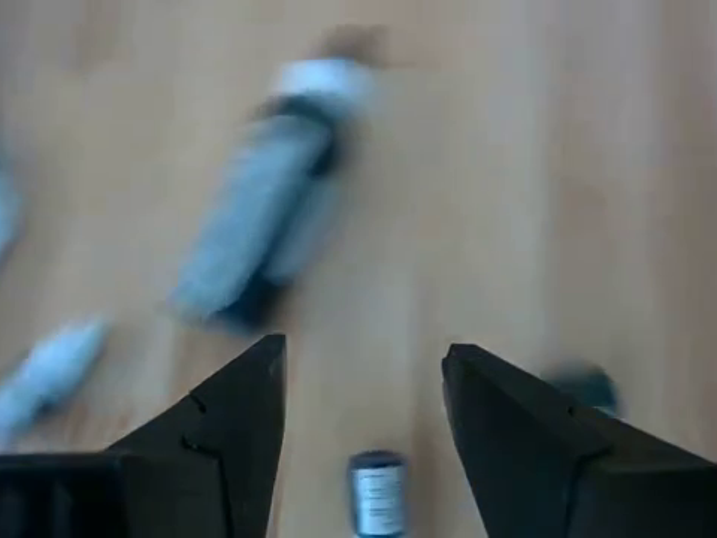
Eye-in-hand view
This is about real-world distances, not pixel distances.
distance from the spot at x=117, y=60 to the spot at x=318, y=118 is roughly 97 millimetres
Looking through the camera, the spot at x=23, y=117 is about 184 millimetres away.
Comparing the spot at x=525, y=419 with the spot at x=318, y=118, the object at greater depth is the spot at x=318, y=118.
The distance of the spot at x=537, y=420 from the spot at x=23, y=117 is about 212 millimetres.
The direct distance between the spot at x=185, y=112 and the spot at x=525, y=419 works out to 173 millimetres.
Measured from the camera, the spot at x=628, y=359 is 189 millimetres away.
